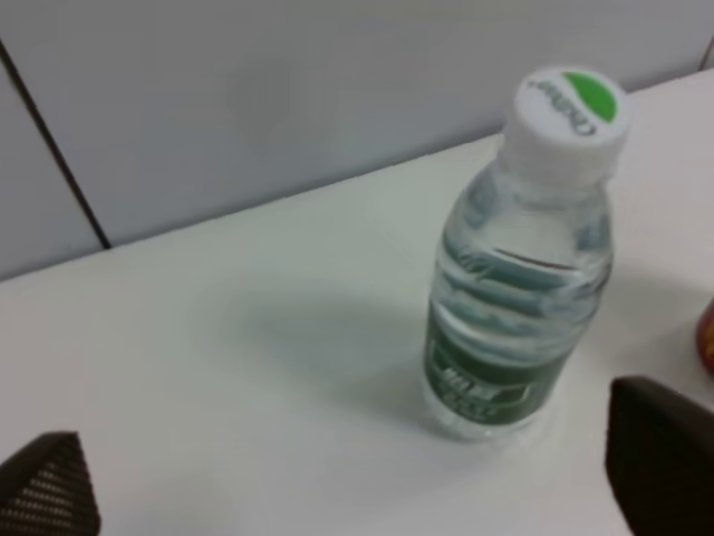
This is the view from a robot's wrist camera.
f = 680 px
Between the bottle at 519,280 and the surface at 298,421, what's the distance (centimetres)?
The straight-line distance between the bottle at 519,280 and the surface at 298,421 is 12.6 cm.
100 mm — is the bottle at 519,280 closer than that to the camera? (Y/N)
N.
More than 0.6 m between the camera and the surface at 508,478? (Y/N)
N.
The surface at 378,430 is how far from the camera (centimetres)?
Seen from the camera, the surface at 378,430 lies at a depth of 28.0 cm.
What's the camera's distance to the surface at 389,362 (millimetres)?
From the viewpoint of this photo, the surface at 389,362 is 301 mm away.
